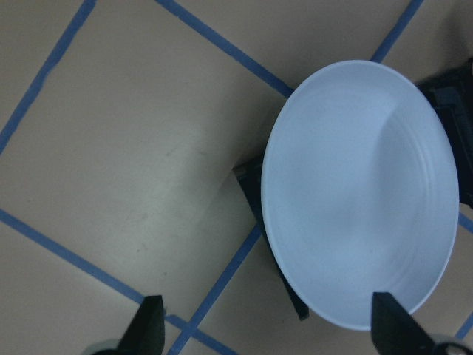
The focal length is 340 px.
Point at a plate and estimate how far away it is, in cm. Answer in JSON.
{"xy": [360, 183], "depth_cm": 30.1}
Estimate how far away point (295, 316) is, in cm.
33.5
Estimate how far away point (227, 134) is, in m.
0.310
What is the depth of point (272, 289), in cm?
33.0
